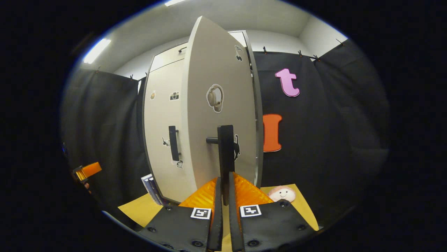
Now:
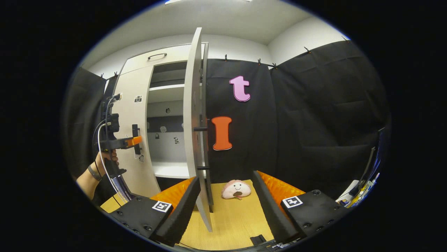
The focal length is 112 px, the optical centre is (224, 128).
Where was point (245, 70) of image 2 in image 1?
[289, 62]
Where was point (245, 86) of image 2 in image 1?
[292, 80]
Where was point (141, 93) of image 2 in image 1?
[177, 89]
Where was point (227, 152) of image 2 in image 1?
[277, 154]
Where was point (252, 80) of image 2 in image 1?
[298, 73]
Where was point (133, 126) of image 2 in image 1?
[170, 128]
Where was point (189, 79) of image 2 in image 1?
moved
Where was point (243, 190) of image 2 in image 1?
[288, 198]
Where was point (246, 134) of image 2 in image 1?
[297, 134]
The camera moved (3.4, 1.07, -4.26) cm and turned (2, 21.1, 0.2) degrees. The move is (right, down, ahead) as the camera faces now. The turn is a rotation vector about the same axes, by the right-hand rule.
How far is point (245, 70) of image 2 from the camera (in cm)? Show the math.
In image 1: (289, 62)
Lens distortion: too large to triangulate
Depth by eye ≈ 50.2 cm
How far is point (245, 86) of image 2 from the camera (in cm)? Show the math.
In image 1: (292, 80)
Lens distortion: too large to triangulate
Depth by eye ≈ 49.6 cm
